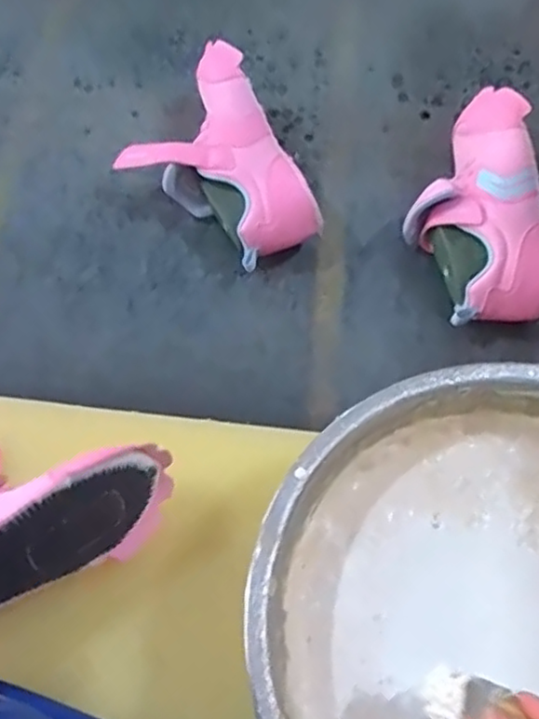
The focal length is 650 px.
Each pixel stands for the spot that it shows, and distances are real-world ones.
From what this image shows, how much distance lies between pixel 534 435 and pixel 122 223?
1.430ft

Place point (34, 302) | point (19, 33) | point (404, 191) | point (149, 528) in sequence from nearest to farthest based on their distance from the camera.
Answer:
point (149, 528)
point (34, 302)
point (404, 191)
point (19, 33)

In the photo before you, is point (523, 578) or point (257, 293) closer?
point (523, 578)

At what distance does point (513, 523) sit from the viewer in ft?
1.507

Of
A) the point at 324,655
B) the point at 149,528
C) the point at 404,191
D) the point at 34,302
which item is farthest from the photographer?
the point at 404,191

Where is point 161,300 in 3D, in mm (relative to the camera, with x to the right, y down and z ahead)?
(-106, -57, 633)

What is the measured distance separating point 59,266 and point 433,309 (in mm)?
367

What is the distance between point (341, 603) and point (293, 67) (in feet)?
2.029

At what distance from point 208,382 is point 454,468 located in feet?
0.750

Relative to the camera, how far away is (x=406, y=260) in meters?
0.669

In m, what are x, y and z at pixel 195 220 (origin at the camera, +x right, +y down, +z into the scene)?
(-0.079, -0.144, 0.685)

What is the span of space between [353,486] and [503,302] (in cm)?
25.0

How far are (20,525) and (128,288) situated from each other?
30.0 centimetres

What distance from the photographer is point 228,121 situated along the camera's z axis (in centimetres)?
65.2

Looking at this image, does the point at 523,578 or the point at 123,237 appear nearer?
the point at 523,578

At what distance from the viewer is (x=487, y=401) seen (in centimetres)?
46.9

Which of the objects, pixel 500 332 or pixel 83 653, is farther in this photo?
pixel 500 332

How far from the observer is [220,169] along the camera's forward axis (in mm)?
632

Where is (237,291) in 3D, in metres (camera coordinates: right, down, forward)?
(-0.032, -0.066, 0.643)

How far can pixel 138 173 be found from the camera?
69.8 cm

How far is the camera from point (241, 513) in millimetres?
497

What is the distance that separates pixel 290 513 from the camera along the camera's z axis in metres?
0.408

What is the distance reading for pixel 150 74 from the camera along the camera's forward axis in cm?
78.4
